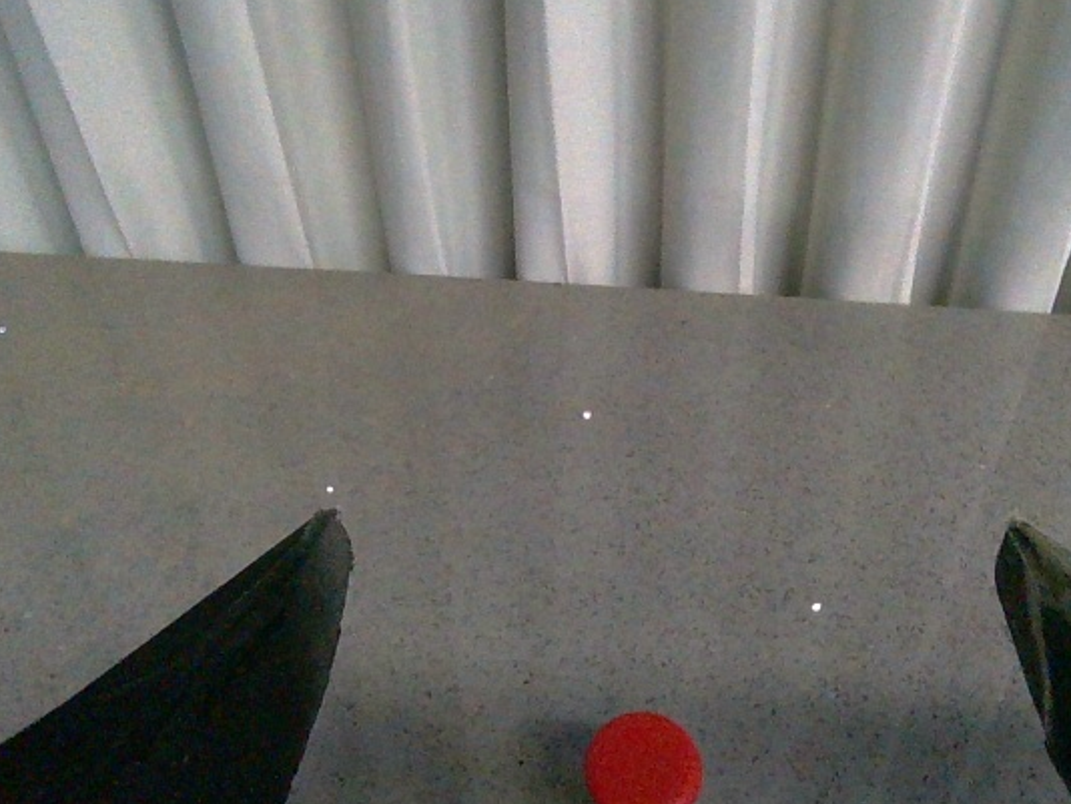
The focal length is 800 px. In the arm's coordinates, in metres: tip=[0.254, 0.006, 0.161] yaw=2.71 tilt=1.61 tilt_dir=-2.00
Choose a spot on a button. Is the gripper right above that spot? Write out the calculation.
Button: pixel (644, 770)
Going straight down, the gripper lands: below the picture
Gap right in the picture ≈ 0.011 m
Gap up in the picture ≈ 0.083 m
Picture right, in the arm's axes = (cos(yaw), sin(yaw)) = (cos(2.71), sin(2.71)) = (-0.908, 0.418)
Picture up, in the arm's axes = (-sin(yaw), cos(yaw)) = (-0.418, -0.908)
Move = gap right × picture right + gap up × picture up = 0.011 × (-0.908, 0.418) + 0.083 × (-0.418, -0.908) = (-0.045, -0.071) m
Goal = tip + move = (0.254, 0.006) + (-0.045, -0.071) = (0.209, -0.065) m
Distance to move = √((-0.045)² + (-0.071)²) = 0.084 m
Lined up (within 0.02 m)? 0.084 ≥ 0.02, so no
